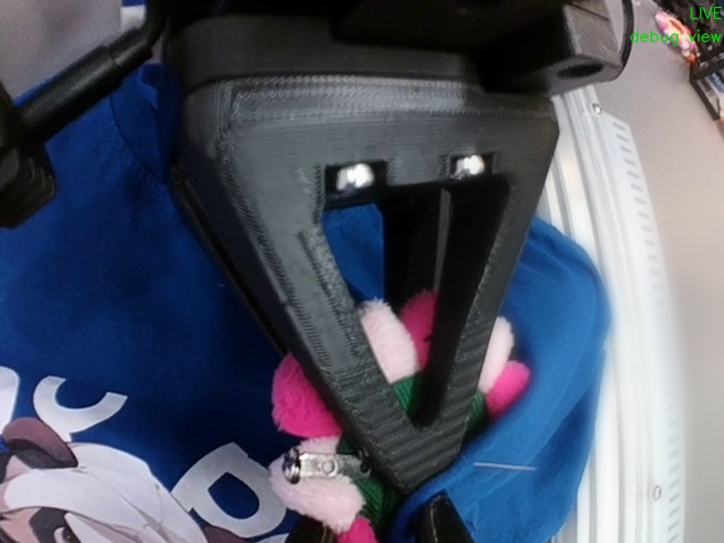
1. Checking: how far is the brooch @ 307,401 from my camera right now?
Approx. 7.4 cm.
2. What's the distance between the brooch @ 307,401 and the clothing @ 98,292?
Approx. 10.1 cm.
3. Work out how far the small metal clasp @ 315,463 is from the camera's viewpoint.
Approx. 7.3 cm.
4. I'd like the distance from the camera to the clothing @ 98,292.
Approx. 13.3 cm.
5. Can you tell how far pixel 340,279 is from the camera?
Approx. 6.2 cm.
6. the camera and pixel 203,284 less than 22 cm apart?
Yes.
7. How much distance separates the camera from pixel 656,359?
Approx. 24.5 cm.
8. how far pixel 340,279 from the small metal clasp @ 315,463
Approx. 3.5 cm.
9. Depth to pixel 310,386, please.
Approx. 7.3 cm.
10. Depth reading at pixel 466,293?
Approx. 7.9 cm.
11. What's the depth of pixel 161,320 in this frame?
Approx. 13.9 cm.
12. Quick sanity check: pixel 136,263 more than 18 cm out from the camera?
No.
